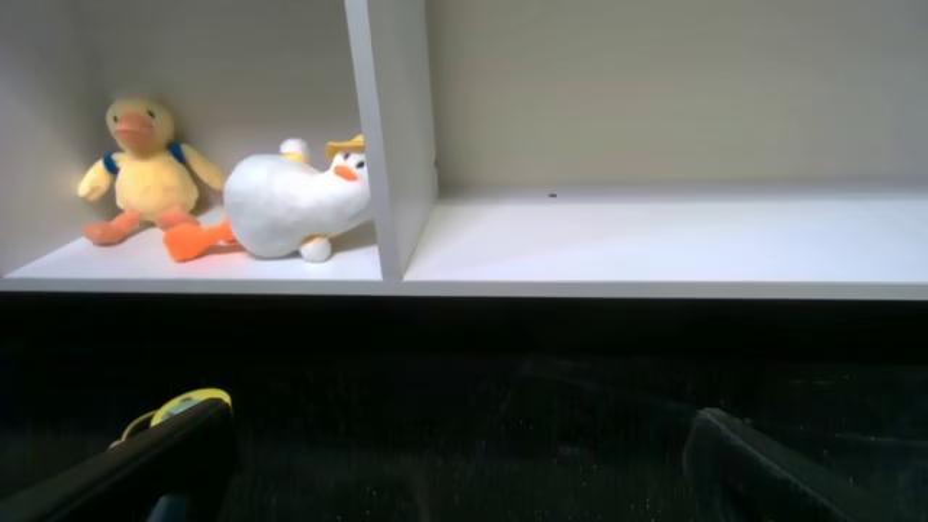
the white duck seen at x=295, y=205 side relative to gripper (left/right): left
the yellow duck seen at x=155, y=189 horizontal offset from tool tip (inches; use signs: + is right): -10.7
measured depth of the white duck seen at x=295, y=205 (inches): 13.1
the yellow duck seen at x=155, y=189 forward separation from the gripper tips along the gripper's pointing direction (inches): 12.4
